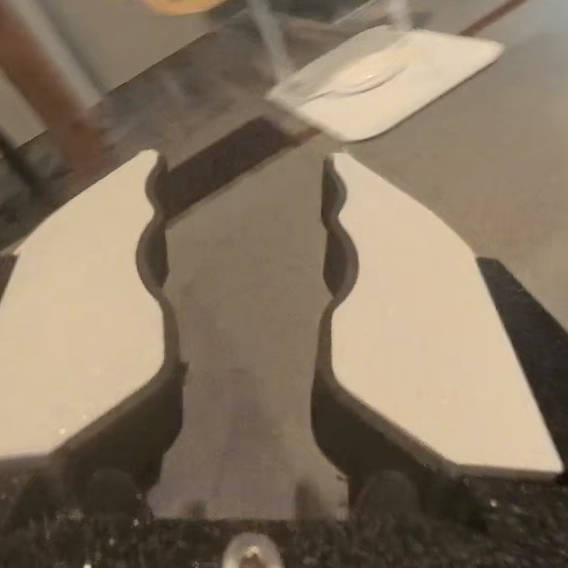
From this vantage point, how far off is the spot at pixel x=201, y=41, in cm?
approximately 358.0 cm
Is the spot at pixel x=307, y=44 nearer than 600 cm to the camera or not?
yes
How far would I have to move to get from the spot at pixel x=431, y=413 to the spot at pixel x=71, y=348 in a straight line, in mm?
approximately 50 mm
